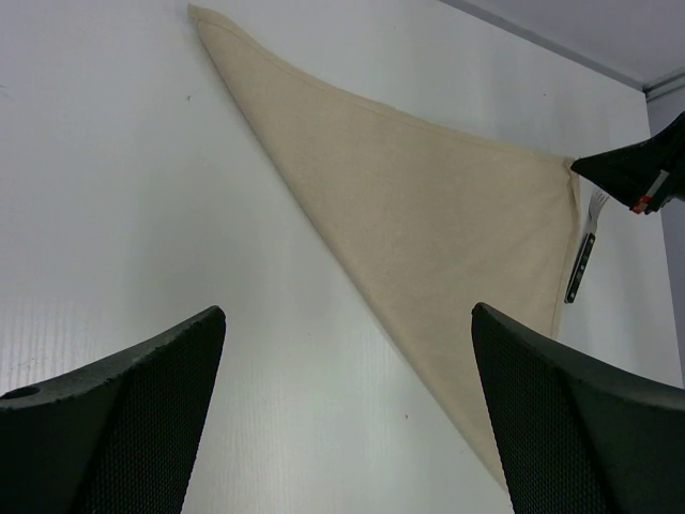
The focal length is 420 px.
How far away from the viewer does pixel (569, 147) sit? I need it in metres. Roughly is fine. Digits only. 0.62
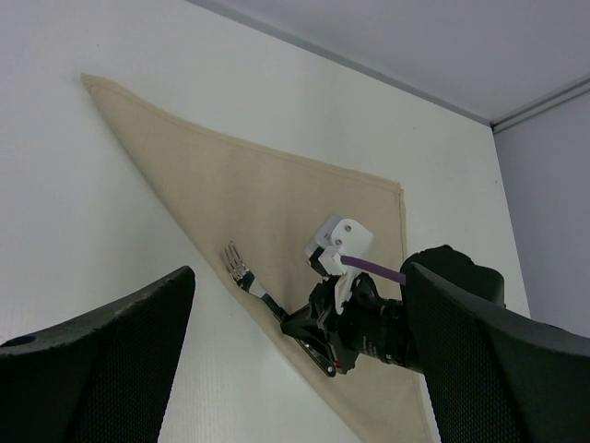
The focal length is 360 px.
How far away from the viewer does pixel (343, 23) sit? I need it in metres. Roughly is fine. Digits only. 0.58
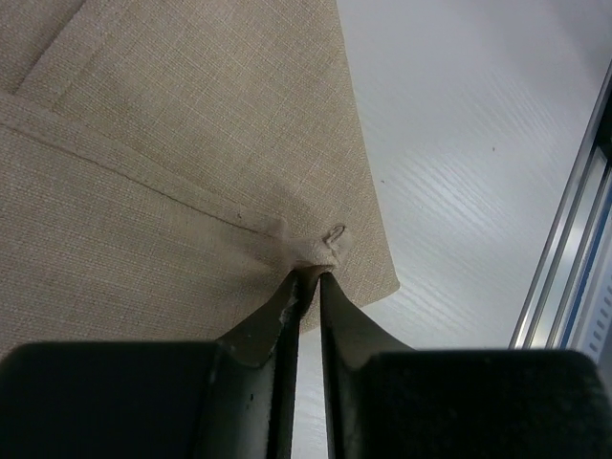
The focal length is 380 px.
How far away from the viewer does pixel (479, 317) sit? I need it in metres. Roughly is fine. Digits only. 0.25
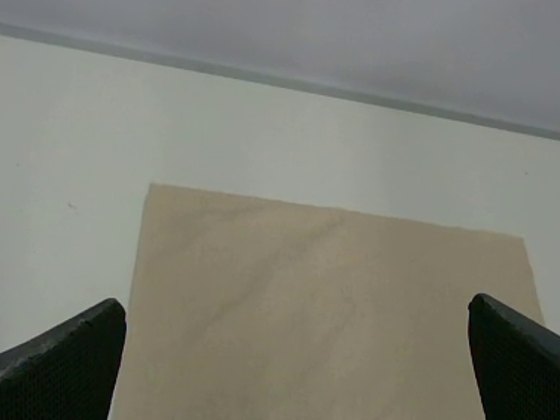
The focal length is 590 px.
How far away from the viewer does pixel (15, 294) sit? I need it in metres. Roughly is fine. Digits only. 0.56
